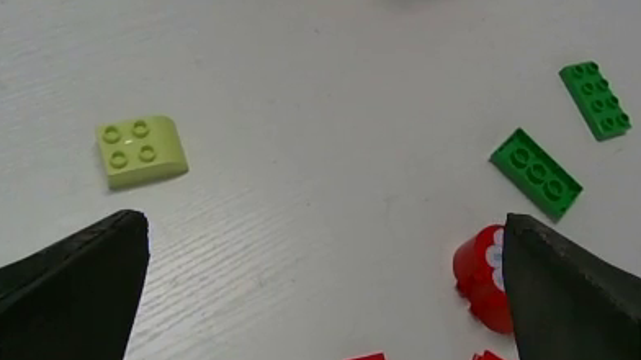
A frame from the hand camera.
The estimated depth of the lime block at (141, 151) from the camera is 36.6 cm.
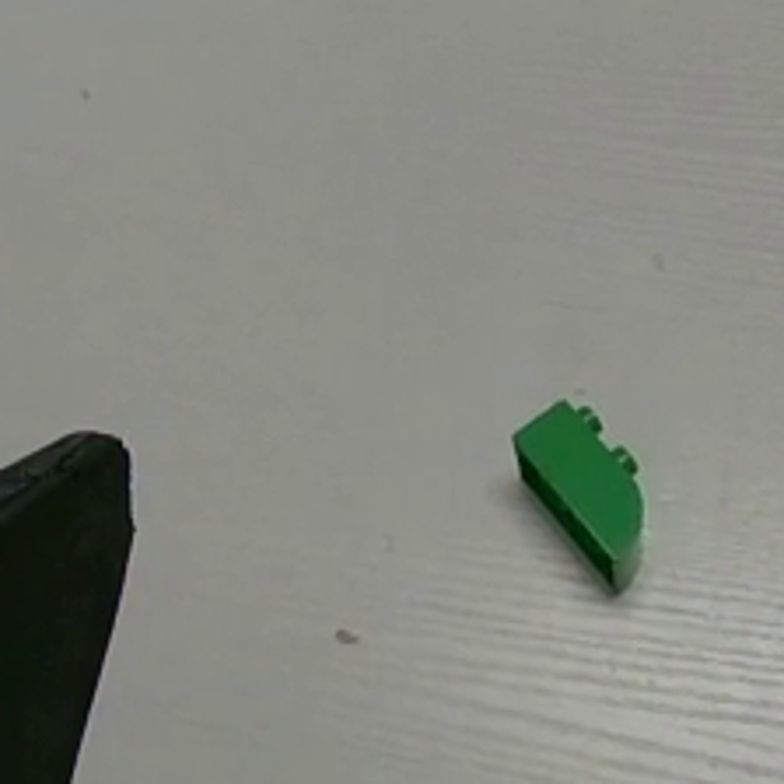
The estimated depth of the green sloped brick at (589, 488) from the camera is 38.1 cm.
